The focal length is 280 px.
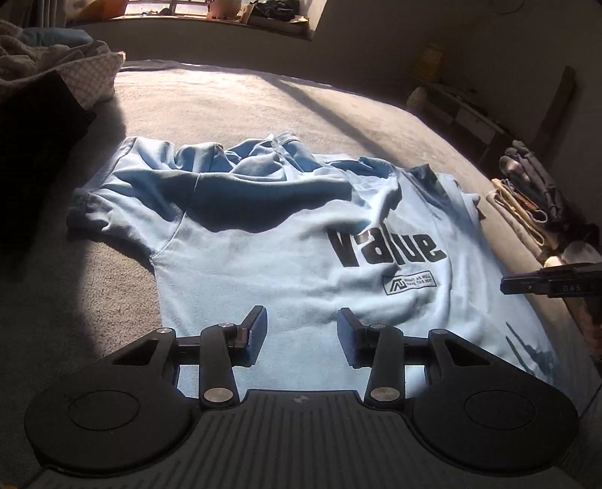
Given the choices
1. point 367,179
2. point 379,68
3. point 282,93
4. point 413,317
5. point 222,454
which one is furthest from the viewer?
point 379,68

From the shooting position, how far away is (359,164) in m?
0.416

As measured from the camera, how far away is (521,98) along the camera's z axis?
123.6 cm

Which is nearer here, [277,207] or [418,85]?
[277,207]

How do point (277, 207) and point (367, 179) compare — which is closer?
point (277, 207)

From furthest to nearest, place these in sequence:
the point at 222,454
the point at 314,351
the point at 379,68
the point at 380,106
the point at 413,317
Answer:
the point at 379,68, the point at 380,106, the point at 413,317, the point at 314,351, the point at 222,454

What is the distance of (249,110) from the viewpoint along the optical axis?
49.0cm

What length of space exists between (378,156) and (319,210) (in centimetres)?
27.3

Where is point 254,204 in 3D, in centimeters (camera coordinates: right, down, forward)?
(-4.9, -4.4, 27.8)

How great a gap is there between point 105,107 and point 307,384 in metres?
0.548

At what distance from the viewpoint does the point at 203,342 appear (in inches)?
3.57

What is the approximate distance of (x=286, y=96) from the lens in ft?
2.085

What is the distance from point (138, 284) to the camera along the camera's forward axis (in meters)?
0.189

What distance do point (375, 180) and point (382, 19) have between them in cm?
159.5

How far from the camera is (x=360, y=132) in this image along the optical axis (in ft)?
1.919

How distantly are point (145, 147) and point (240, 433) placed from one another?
1.128 feet

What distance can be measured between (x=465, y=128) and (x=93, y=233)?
171.3 cm

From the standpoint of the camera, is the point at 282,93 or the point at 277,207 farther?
the point at 282,93

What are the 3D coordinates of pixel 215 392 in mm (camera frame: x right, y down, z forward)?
(-23, 37, 64)

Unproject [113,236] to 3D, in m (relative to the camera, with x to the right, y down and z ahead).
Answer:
(-0.168, -0.011, 0.209)

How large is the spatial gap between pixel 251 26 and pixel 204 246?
5.114 ft

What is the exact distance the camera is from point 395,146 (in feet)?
1.946

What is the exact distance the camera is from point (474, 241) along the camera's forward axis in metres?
0.400
